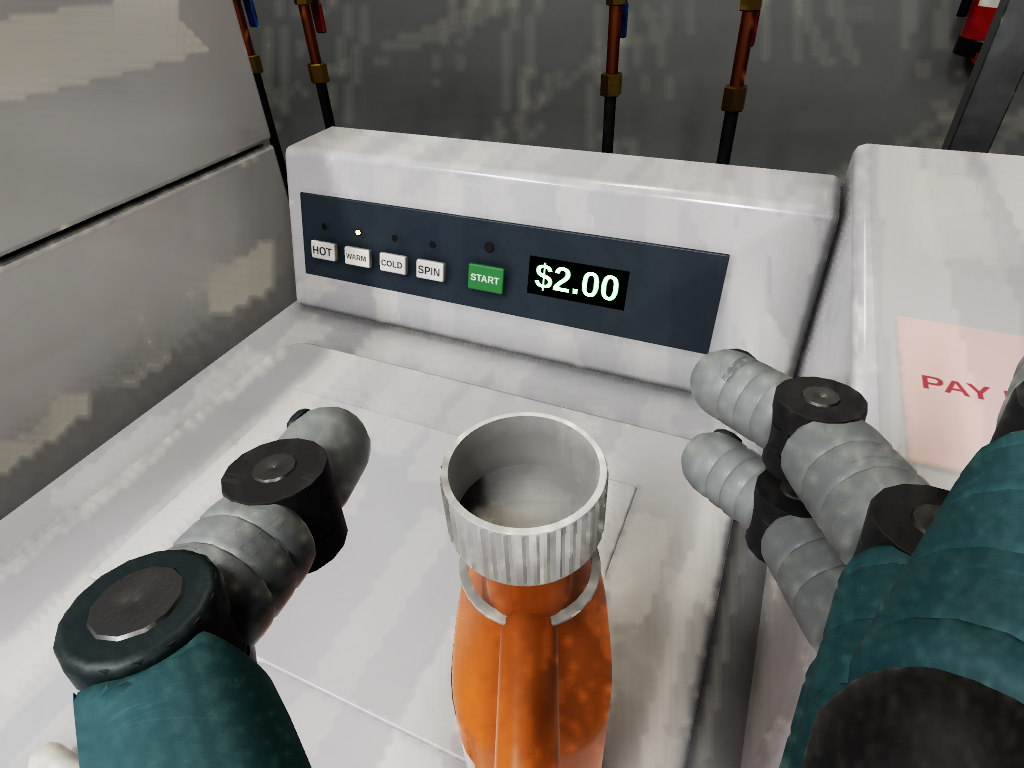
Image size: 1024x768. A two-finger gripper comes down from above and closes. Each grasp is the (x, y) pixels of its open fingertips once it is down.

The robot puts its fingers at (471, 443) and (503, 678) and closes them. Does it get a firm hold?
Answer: Yes

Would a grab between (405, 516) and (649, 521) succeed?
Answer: Yes

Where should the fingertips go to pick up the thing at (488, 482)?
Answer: [[415, 537], [635, 530]]

